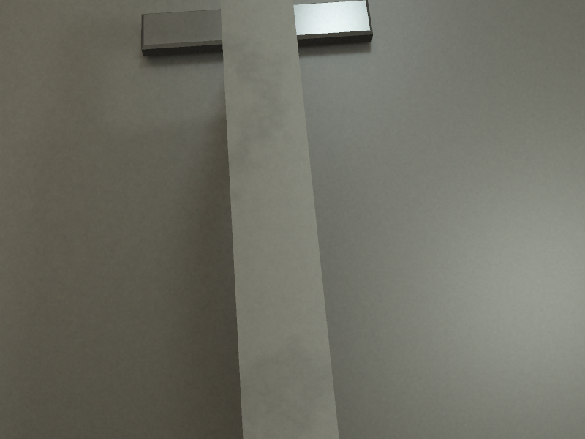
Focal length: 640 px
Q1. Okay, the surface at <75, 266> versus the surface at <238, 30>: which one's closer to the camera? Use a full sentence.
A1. Checking the surface at <75, 266> against the surface at <238, 30>, the one with less depth is the surface at <238, 30>.

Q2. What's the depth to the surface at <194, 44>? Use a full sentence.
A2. Looking through the camera, the surface at <194, 44> is about 44.0 centimeters away.

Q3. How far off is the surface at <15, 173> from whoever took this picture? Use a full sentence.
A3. The camera is separated from the surface at <15, 173> by 41.5 centimeters.

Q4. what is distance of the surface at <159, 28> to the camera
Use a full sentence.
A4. The image puts the surface at <159, 28> at a depth of 44.4 centimeters.

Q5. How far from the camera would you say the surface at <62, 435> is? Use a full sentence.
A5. The estimated depth of the surface at <62, 435> from the camera is 35.5 centimeters.

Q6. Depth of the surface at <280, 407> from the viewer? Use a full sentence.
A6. The distance between the lens and the surface at <280, 407> is 19.2 centimeters.

